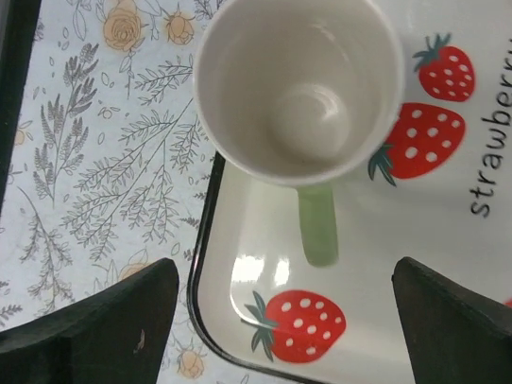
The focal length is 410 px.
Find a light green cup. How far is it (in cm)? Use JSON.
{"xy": [301, 60], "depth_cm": 21.9}
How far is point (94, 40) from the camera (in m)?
0.272
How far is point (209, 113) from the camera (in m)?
0.162
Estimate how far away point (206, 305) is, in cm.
25.6
